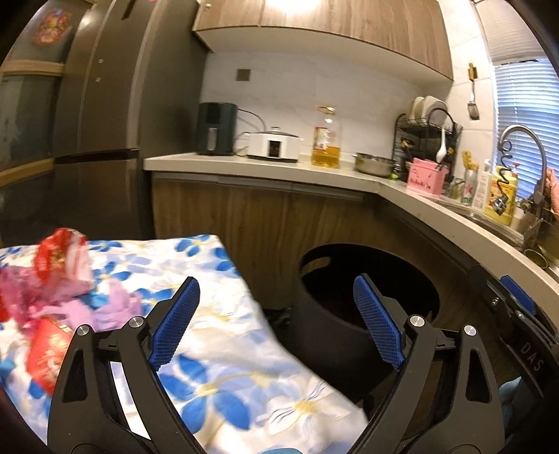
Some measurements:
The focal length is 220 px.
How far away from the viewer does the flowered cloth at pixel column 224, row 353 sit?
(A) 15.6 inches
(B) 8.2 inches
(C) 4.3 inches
(B)
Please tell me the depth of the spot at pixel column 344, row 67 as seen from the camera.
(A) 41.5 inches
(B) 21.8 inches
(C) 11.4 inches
(A)
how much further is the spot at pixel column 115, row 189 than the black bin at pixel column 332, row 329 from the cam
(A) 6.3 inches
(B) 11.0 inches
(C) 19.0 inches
(C)
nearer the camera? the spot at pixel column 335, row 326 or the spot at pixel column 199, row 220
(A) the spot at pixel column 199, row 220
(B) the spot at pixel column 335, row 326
(B)
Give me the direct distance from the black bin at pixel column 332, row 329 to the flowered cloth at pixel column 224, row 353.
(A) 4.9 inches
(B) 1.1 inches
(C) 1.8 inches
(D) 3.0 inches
(A)
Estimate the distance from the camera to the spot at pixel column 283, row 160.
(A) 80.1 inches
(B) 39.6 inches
(B)
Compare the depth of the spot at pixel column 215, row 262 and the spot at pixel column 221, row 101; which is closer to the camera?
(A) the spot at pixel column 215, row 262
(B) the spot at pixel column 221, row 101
(A)
